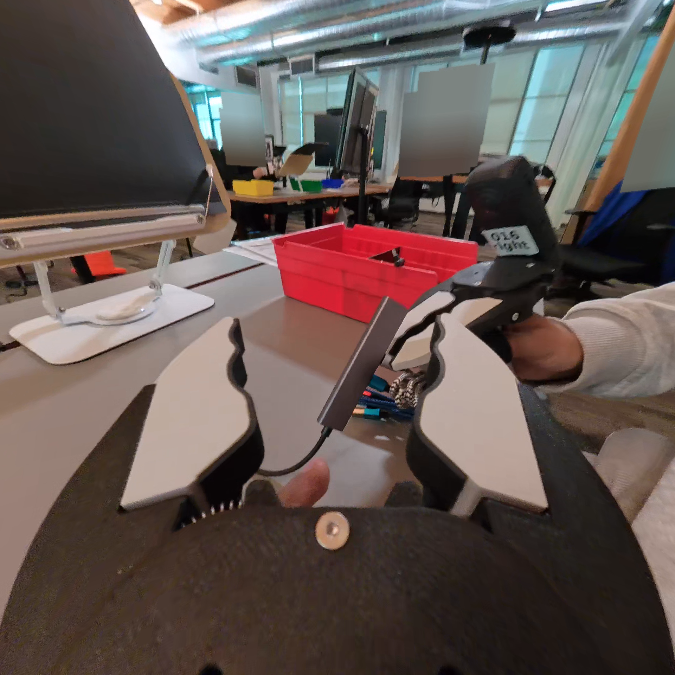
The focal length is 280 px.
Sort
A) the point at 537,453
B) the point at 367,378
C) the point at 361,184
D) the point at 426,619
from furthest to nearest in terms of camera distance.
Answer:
the point at 361,184
the point at 367,378
the point at 537,453
the point at 426,619

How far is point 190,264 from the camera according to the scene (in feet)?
2.19

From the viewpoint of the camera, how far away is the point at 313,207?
289.0cm

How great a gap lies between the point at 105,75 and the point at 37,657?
50.9cm

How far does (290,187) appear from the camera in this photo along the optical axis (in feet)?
9.52

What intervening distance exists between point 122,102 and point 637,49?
257.53 inches

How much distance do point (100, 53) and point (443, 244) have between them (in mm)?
526

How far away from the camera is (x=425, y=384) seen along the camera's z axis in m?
0.22

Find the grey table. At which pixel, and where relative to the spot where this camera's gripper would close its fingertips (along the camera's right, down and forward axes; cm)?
[109, 402], offset (-22.5, 7.4, 13.8)

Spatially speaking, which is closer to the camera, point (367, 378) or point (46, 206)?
point (367, 378)

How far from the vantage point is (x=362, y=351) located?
0.20 meters

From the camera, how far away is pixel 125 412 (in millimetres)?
78

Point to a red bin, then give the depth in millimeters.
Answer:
[365,270], 388 millimeters

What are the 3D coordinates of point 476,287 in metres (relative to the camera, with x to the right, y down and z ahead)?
(0.116, -0.041, 0.236)

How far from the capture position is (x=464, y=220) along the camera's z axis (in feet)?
5.46

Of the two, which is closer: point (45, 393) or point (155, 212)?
point (45, 393)

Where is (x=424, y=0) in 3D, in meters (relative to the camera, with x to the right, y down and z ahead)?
(1.137, -4.404, 3.701)

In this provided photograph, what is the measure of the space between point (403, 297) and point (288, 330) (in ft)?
0.56

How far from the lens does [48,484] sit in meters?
0.21

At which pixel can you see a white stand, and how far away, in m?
(109,321), 0.404 m

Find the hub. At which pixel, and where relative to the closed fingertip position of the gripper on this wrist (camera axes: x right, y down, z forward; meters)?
(365, 365), offset (0.022, 0.029, 0.059)
